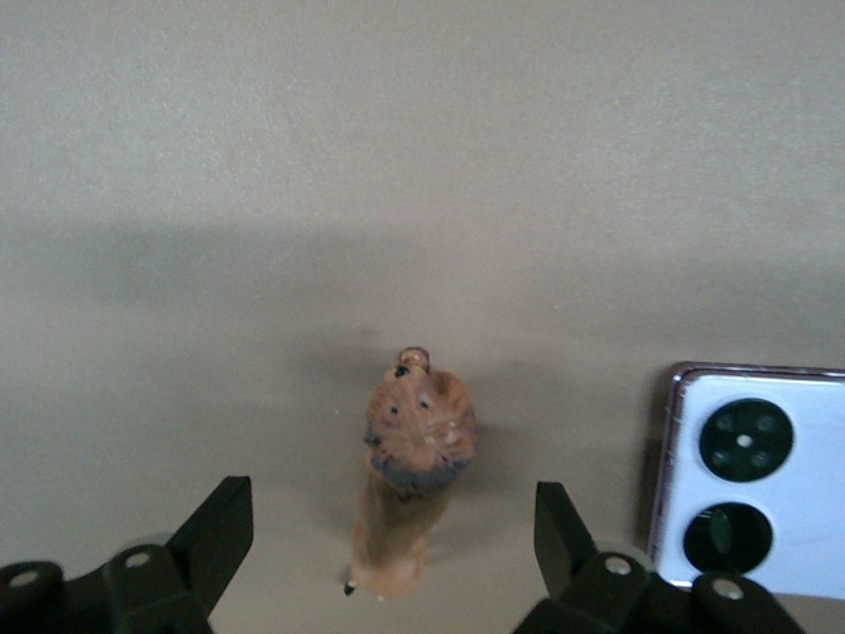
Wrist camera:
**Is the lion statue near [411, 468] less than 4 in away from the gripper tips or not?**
yes

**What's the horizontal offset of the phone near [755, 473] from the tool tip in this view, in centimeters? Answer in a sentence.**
The lateral shift required before the jaws line up with the phone near [755, 473] is 12.6 cm to the right.

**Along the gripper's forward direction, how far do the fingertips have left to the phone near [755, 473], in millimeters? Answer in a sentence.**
The approach-axis offset between the TCP and the phone near [755, 473] is 15 mm.

